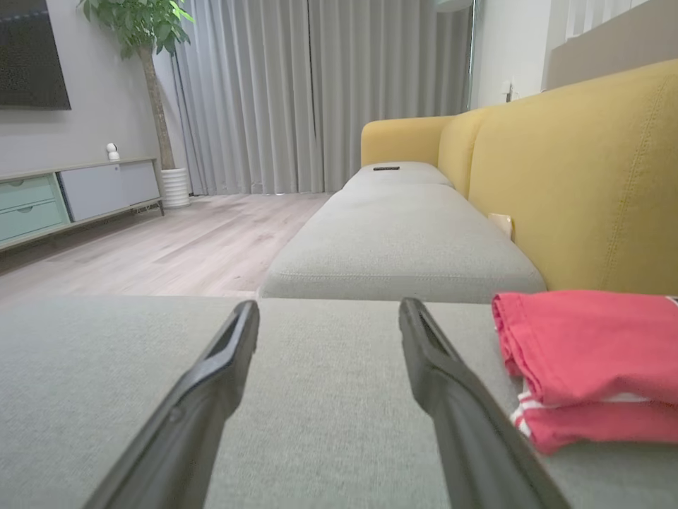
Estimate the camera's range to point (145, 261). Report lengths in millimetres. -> ~1873 millimetres
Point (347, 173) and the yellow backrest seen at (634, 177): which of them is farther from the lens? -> point (347, 173)
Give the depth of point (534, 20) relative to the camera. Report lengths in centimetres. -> ~174.0 centimetres
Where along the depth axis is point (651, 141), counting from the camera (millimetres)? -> ~488 millimetres
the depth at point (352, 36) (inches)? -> ~136.4 inches
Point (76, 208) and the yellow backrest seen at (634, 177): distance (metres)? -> ~2.714 metres
